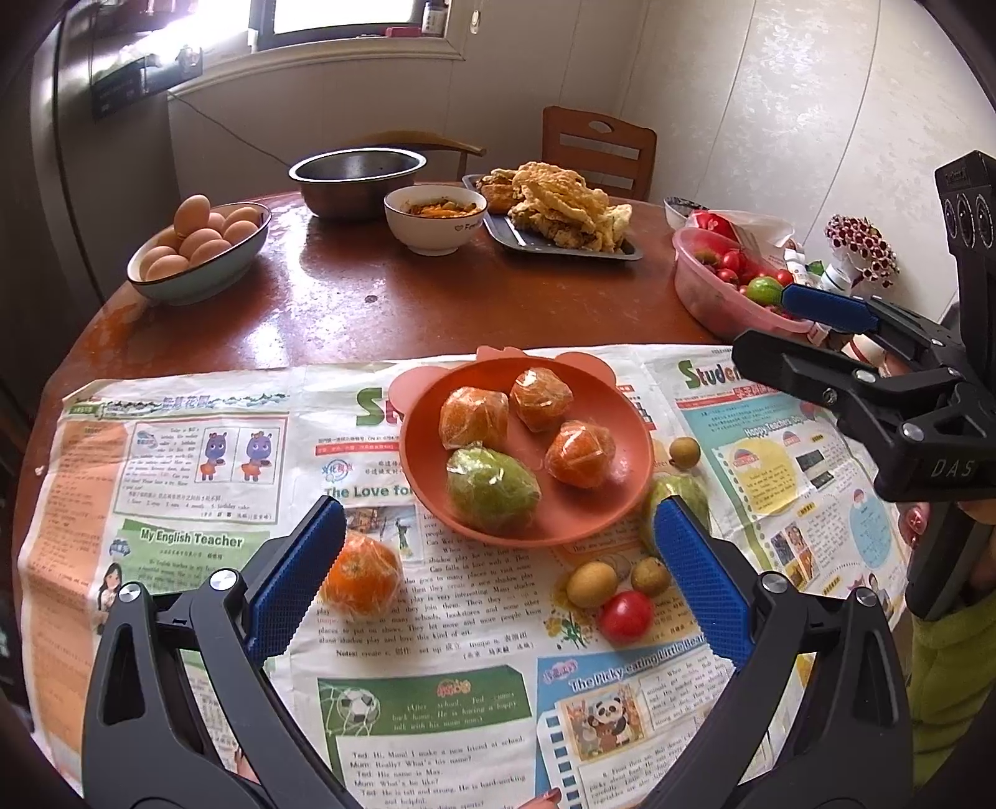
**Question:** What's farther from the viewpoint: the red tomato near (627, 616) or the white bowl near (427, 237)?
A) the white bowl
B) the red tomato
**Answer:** A) the white bowl

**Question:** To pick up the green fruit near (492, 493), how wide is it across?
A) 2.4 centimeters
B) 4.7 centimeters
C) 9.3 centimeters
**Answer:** B) 4.7 centimeters

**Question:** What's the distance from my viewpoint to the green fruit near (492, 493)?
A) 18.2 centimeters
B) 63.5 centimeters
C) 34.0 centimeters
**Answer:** A) 18.2 centimeters

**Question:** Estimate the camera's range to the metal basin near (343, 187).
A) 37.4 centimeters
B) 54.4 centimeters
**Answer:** A) 37.4 centimeters

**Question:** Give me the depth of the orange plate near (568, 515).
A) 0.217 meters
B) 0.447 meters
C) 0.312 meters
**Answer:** A) 0.217 meters

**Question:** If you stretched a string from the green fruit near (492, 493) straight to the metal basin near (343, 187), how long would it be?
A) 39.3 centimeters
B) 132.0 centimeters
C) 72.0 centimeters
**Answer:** A) 39.3 centimeters

